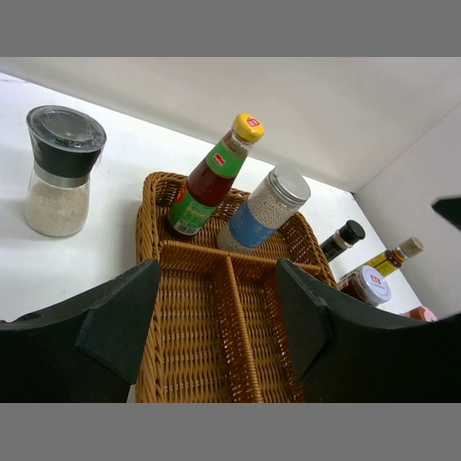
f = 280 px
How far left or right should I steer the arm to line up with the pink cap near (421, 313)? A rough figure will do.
right 302 mm
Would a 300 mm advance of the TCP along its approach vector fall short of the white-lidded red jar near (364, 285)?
nope
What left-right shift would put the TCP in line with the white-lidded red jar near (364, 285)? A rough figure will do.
right 213 mm
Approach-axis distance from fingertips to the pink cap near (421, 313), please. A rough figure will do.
93 mm
